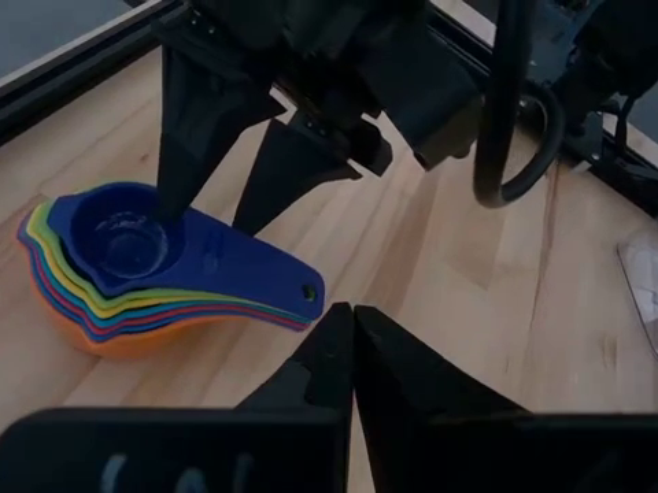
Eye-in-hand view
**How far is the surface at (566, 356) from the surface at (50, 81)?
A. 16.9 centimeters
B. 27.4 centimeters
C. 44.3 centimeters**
C.

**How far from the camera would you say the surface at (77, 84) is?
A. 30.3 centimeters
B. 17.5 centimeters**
A.

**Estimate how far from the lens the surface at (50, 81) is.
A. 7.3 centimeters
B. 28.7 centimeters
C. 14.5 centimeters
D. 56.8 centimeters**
B.

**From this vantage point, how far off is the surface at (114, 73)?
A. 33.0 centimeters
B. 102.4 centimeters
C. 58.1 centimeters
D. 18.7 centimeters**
A.

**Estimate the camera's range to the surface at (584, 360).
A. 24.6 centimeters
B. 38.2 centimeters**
B.

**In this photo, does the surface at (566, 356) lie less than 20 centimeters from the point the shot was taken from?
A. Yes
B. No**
B.

